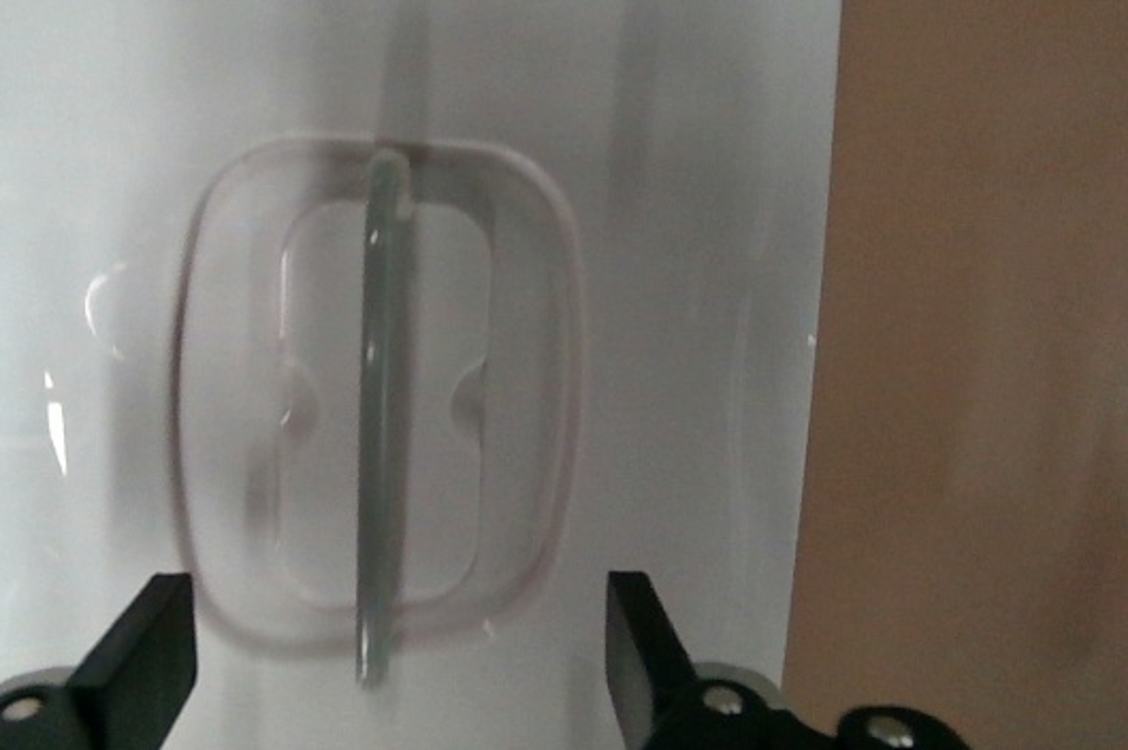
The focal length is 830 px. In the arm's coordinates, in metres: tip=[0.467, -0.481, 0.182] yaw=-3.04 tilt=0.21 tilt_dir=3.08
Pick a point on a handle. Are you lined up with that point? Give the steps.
Handle: at (378, 433)
Spot straight below the gripper: (364, 481)
Offset right in the picture ~ 0.004 m
Offset up in the picture ~ 0.015 m
Picture right, in the arm's axes = (cos(yaw), sin(yaw)) = (cos(-3.04), sin(-3.04)) = (-0.995, -0.101)
Picture up, in the arm's axes = (-sin(yaw), cos(yaw)) = (0.101, -0.995)
Move = offset right * picture right + offset up * picture up = 0.004 * (-0.995, -0.101) + 0.015 * (0.101, -0.995) = (-0.002, -0.015) m
Target = tip + move = (0.467, -0.481) + (-0.002, -0.015) = (0.465, -0.496) m
Length of the move = sqrt((-0.002)**2 + (-0.015)**2) = 0.015 m
Lined up (within 0.02 m)? 0.015 < 0.02, so yes
